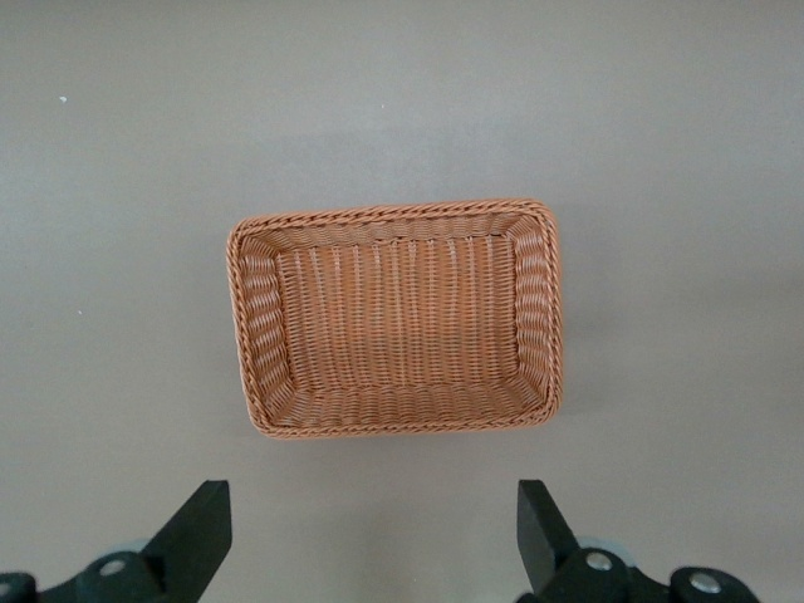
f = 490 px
Distance from the claw tips to the basket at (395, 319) is estimated at 410 mm.
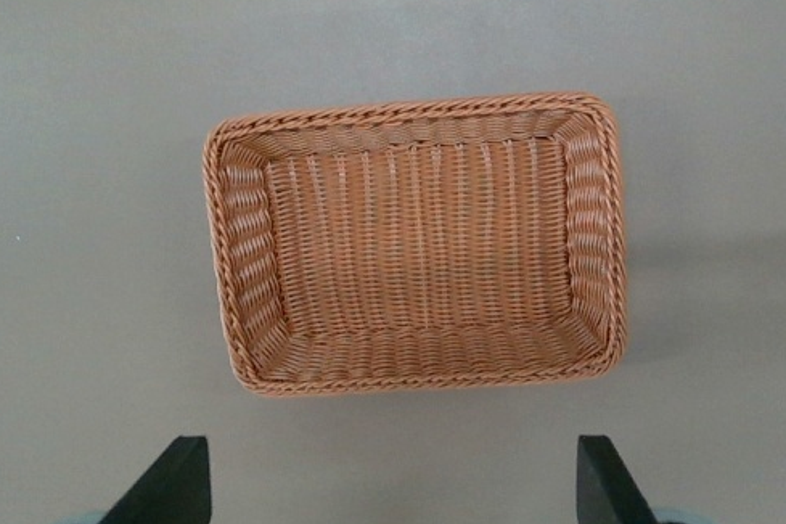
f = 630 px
Distance from the claw tips to the basket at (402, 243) is estimated at 418 mm.
